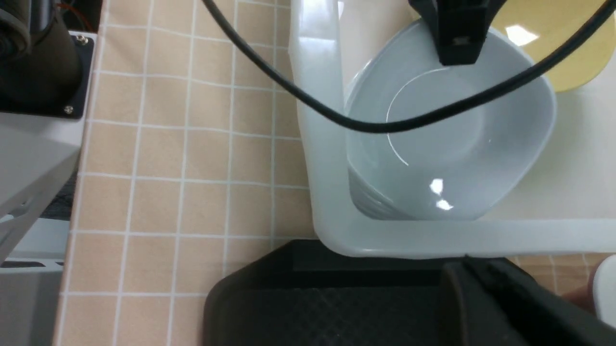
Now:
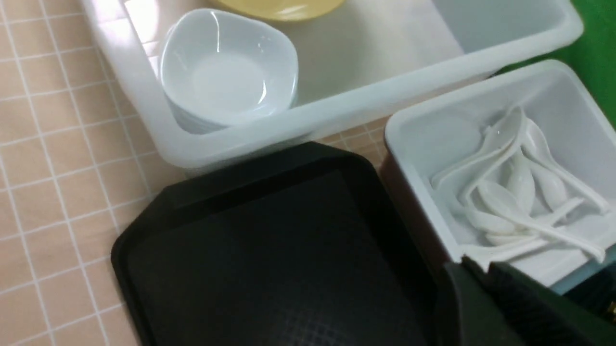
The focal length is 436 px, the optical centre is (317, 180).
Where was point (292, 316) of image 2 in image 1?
out of view
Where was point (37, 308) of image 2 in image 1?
[110, 326]
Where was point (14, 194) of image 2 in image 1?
[136, 186]
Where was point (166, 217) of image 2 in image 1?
[281, 274]
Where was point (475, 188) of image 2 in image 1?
out of view
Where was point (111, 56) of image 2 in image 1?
[299, 79]
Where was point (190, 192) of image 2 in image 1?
[319, 256]
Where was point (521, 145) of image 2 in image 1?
out of view
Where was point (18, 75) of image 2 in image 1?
[187, 54]
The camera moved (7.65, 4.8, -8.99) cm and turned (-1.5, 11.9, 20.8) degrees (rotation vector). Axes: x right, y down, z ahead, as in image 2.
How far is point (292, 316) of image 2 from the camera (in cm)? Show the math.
Same point in image 1: out of view, so can't triangulate
Depth ≈ 44.6 cm
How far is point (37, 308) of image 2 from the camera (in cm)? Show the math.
Same point in image 1: (110, 326)
Lens distortion: small
Without the rotation = (110, 326) rotated by (1.5, -11.9, -20.8) degrees = (65, 417)
Shift in y = 417 - 308 = 109 px
Pixels from centre = 417 - 180 = 237 px
Depth = (focal length × move down - pixels from centre × move ahead) / shift = (436 × 4.8 - 237 × (-8.99)) / 109 = (2092.8 - (-2130.63)) / 109 = 4223.43 / 109 = 38.7 cm
